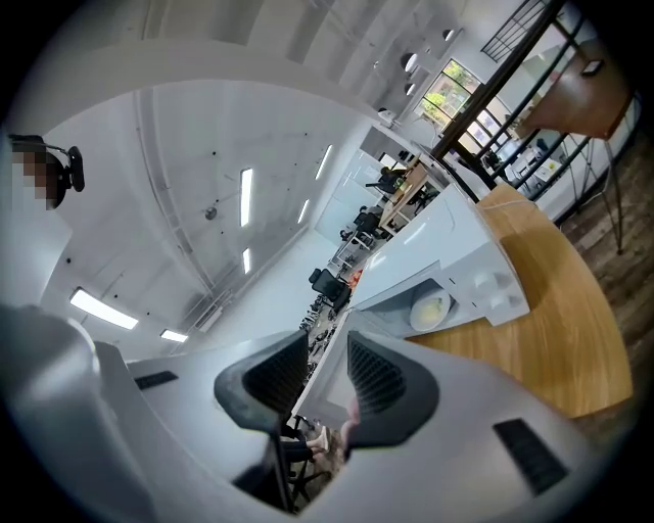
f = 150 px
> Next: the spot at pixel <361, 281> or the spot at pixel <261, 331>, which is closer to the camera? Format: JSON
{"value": "spot at pixel <361, 281>"}
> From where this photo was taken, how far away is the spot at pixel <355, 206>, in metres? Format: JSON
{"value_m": 5.4}
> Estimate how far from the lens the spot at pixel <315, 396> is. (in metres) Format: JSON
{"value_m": 0.3}
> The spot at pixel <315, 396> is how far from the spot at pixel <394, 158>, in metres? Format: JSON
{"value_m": 5.7}
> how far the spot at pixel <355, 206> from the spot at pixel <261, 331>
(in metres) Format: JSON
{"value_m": 5.3}
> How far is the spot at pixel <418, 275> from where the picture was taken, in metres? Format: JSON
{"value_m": 0.3}
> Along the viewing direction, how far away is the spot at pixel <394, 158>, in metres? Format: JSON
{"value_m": 4.2}
